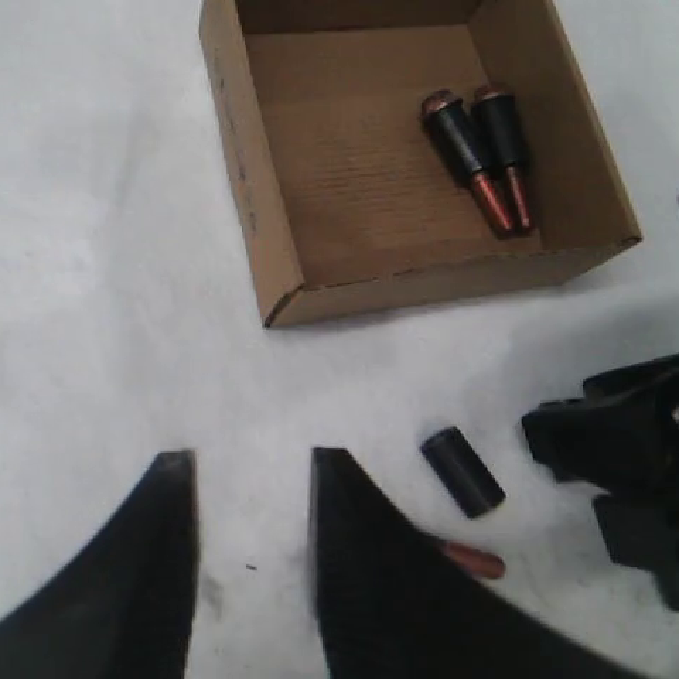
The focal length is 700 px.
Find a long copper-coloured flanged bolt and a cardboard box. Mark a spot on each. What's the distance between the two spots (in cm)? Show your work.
Long copper-coloured flanged bolt: at (464, 152), depth ≈ 32.0 cm
Cardboard box: at (357, 219), depth ≈ 31.6 cm
Gap in the image plane ≈ 5.9 cm
Depth gap = 32.0 − 31.6 = 0.4 cm
Distance = √(gap in the image plane² + depth gap²) = √(5.9² + 0.4²) = 5.9 cm
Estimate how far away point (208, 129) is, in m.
0.32
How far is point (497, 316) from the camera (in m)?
0.32
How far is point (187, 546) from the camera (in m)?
0.10
